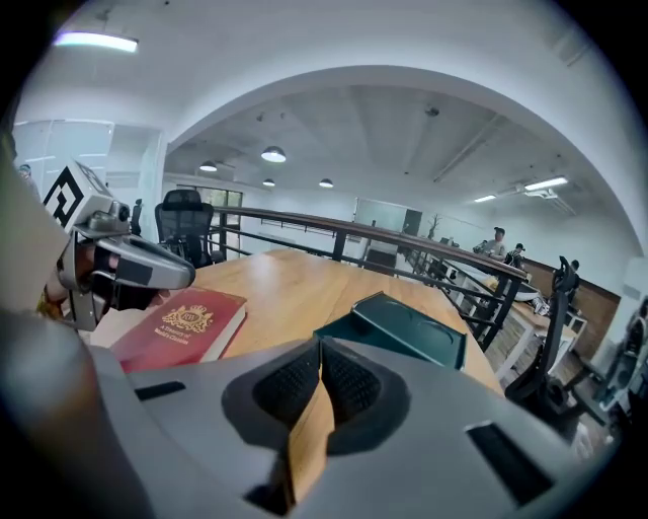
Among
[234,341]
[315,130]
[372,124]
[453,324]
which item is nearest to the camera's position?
[234,341]

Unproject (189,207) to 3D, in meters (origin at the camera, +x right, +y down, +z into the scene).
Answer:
(-1.090, -0.441, 0.972)

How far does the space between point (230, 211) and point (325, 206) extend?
474.0 centimetres

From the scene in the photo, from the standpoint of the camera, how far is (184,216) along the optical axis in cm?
95.7

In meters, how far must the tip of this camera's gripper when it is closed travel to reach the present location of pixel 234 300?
0.275

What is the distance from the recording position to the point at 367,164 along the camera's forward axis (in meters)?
4.349

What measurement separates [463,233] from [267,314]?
5.991 metres

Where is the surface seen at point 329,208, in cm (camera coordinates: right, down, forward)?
(22.0, -200.1, 557.9)

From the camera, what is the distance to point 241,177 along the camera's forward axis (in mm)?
4826

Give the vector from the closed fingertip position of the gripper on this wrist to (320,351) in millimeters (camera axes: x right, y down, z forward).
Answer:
(5, 14, -2)

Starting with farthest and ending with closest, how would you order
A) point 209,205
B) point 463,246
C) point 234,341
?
point 463,246, point 209,205, point 234,341

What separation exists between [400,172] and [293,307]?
5.456 metres

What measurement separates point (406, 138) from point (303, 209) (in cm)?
422.5

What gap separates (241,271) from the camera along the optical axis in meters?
0.559

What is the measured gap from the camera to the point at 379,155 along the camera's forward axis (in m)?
3.757

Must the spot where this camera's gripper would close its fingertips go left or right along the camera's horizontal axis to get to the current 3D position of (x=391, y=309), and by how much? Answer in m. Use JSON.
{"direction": "right", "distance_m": 0.168}

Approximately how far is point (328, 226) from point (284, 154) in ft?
8.668

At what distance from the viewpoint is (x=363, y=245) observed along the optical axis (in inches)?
203.68

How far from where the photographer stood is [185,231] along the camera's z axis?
38.33 inches

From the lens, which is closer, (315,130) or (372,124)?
(372,124)

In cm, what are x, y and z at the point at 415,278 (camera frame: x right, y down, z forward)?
(57.4, 10.5, 87.0)

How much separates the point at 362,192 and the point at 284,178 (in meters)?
3.083

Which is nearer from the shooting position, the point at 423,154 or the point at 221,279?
the point at 221,279

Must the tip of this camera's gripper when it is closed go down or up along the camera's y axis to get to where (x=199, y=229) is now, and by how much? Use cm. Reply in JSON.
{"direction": "up", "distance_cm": 31.8}

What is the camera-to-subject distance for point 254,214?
1.169 m

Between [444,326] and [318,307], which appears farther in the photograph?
[318,307]

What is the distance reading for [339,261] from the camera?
1002 millimetres
